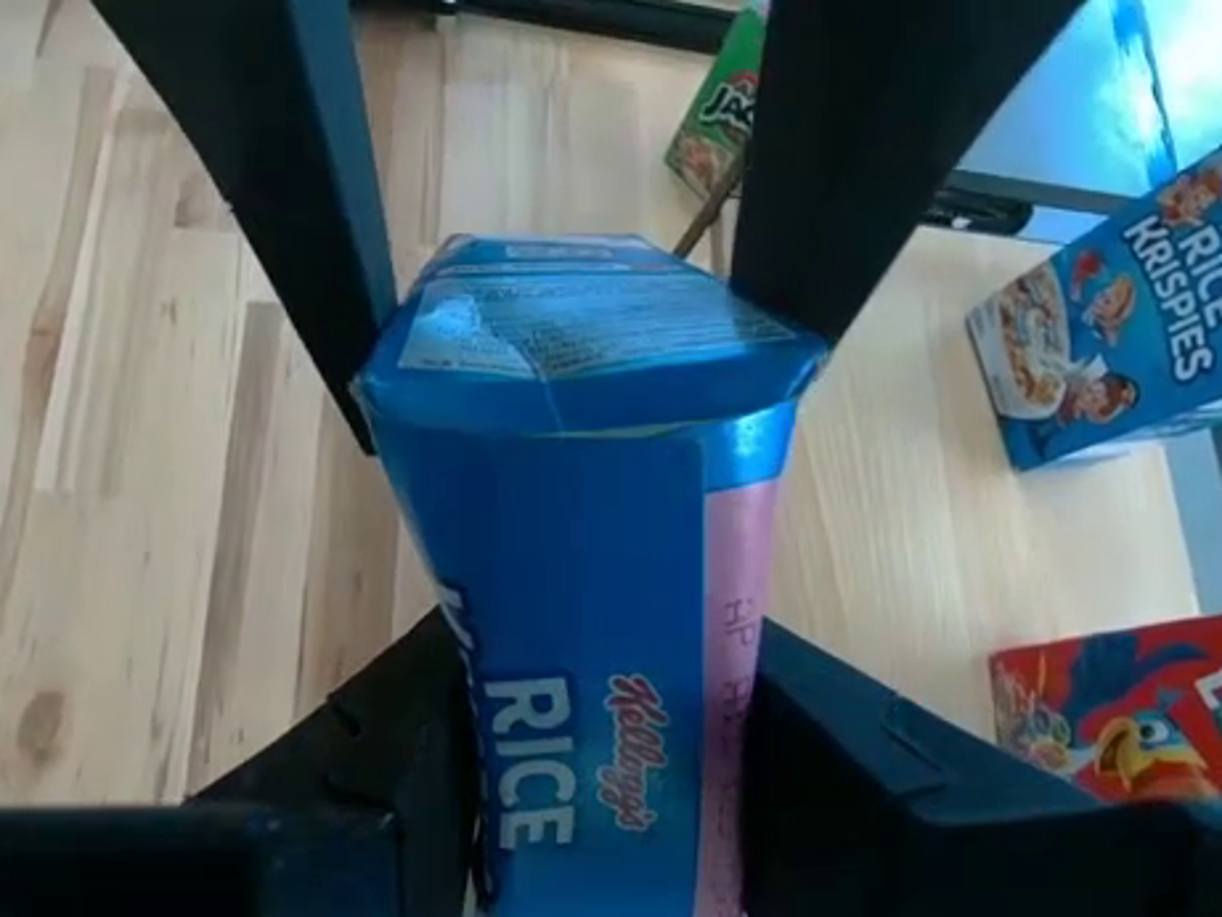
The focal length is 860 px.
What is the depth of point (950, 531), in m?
0.330
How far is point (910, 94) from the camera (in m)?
0.075
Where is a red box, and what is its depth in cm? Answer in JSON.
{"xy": [1172, 711], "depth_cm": 24.3}
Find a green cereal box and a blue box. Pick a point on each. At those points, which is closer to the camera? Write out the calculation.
Green cereal box: at (706, 144), depth ≈ 50.5 cm
Blue box: at (1172, 327), depth ≈ 27.6 cm
Compare the depths: 27.6 < 50.5
Closer: blue box
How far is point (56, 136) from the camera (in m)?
0.467
